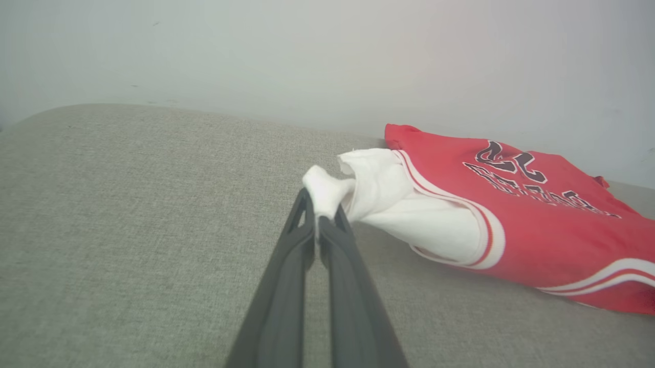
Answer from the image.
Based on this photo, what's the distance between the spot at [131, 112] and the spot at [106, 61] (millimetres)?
214 mm
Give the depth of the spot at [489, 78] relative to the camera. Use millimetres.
398 mm
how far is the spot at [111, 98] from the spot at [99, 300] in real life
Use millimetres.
462 mm
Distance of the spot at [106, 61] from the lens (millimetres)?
404 mm
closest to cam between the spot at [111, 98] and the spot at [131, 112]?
the spot at [131, 112]
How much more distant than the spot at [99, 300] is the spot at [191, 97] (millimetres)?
303 mm
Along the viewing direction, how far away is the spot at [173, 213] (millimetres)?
187 mm
